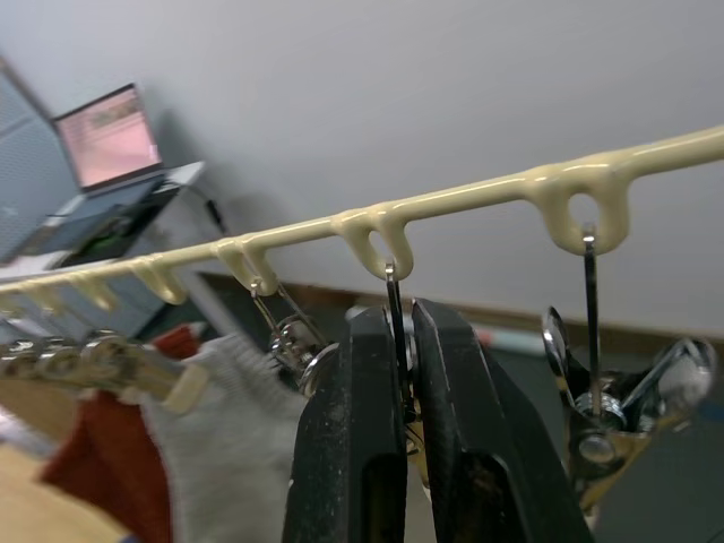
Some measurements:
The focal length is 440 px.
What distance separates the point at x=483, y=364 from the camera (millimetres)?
73 millimetres
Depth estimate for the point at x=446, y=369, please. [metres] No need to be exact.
0.07 metres
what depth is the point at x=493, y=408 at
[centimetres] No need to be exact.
6 centimetres
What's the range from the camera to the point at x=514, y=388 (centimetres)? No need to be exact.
7 centimetres
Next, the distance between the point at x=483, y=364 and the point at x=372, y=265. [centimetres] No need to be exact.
5 centimetres
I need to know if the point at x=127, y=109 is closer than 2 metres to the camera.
yes
